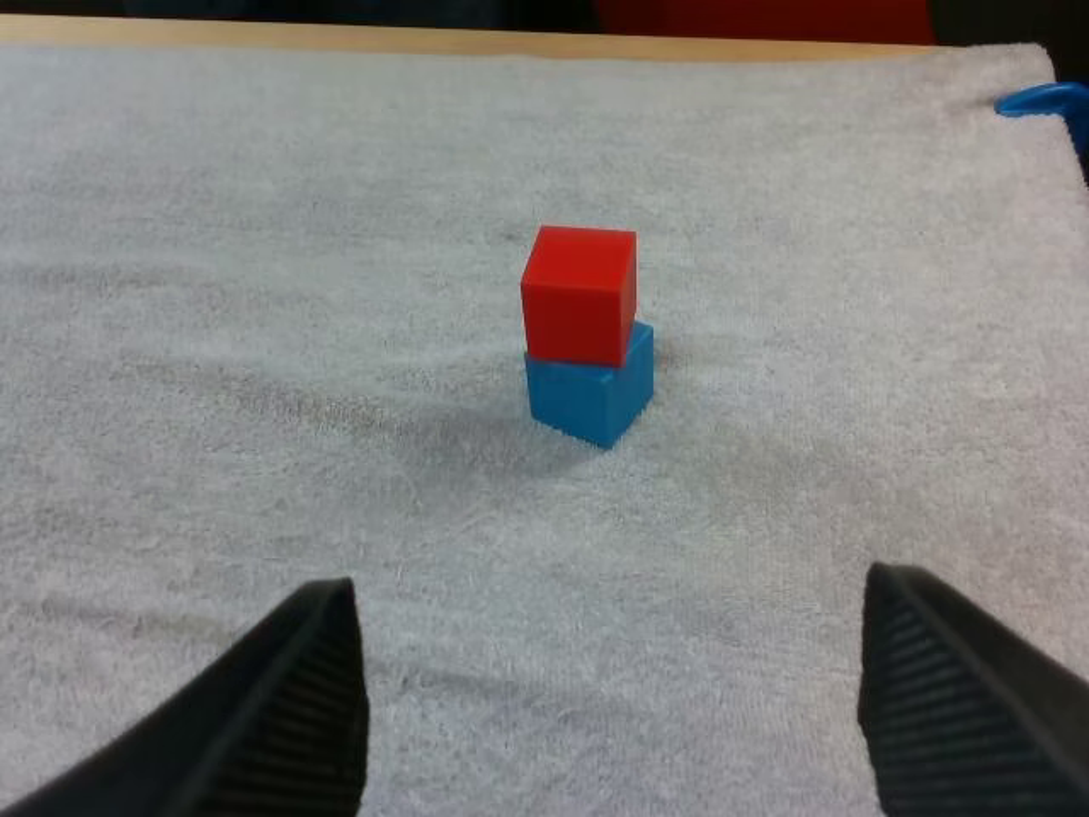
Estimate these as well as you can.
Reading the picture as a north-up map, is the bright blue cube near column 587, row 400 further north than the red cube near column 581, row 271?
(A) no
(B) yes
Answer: A
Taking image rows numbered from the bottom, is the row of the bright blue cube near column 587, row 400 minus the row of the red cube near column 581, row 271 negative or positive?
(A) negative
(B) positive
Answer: A
